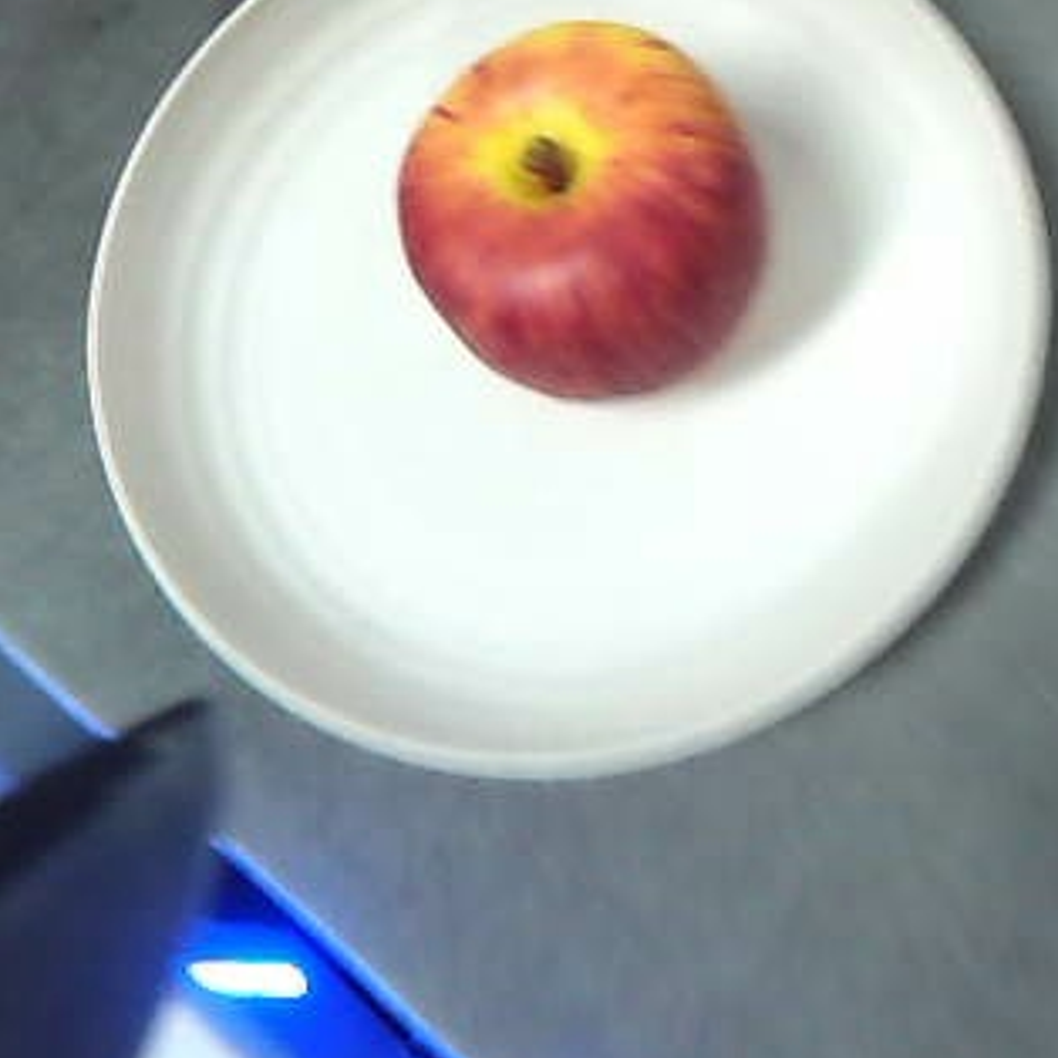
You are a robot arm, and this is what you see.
Smaller in real life: the plate at (473, 571) or the apple at (584, 224)?
A. the plate
B. the apple

B. the apple

What should the robot do to move the plate at (473, 571) to where the apple at (584, 224) is? Give the distances along the camera's left/right, up/down and forward/back.
A. 3.0 cm to the left, 6.7 cm down and 6.1 cm back
B. 3.0 cm to the right, 6.7 cm up and 6.1 cm back
C. 3.0 cm to the left, 6.7 cm up and 6.1 cm back
D. 3.0 cm to the right, 6.7 cm down and 6.1 cm back

B. 3.0 cm to the right, 6.7 cm up and 6.1 cm back

